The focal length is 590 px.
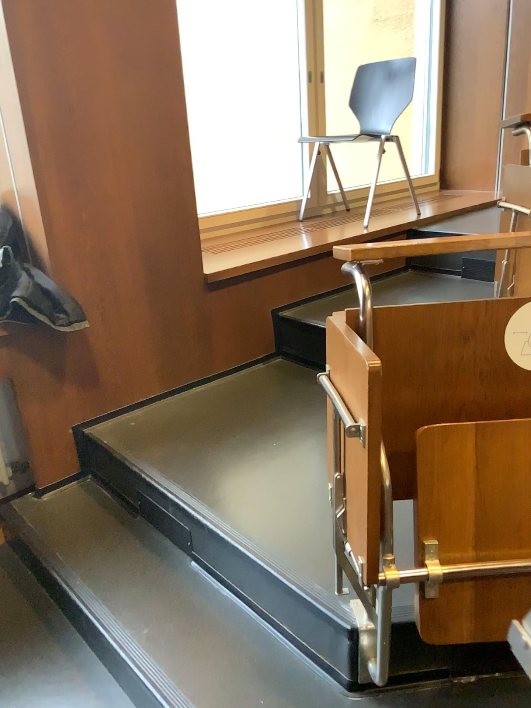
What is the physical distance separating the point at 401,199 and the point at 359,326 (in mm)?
3054

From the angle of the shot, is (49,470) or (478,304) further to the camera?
(49,470)

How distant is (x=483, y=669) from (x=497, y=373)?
69cm

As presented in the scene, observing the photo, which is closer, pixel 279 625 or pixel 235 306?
pixel 279 625

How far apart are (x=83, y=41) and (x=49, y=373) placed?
107 centimetres

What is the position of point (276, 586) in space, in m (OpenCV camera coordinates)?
(0.03, 0.58, 1.42)

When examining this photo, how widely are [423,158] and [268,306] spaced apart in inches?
90.5

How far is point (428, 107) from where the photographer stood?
13.7 ft

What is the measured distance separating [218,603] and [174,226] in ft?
4.37

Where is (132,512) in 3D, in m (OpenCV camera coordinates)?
(-0.43, 0.54, 1.93)

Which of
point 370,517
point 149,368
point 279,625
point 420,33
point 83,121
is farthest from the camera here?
point 420,33

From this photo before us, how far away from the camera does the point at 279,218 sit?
11.2 ft

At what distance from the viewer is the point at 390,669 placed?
129 cm

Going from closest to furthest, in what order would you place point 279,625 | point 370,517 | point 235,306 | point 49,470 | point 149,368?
point 370,517
point 279,625
point 49,470
point 149,368
point 235,306

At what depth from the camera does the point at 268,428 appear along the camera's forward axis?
2.13 m

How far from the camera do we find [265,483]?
1785 millimetres

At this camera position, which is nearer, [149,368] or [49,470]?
[49,470]

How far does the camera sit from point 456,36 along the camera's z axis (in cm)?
397

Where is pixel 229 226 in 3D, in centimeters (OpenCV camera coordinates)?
(-19, -64, 318)

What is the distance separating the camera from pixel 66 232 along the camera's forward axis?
76.6 inches

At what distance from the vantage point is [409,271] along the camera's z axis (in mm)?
3340

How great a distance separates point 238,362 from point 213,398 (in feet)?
0.94

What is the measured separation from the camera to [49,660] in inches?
63.6
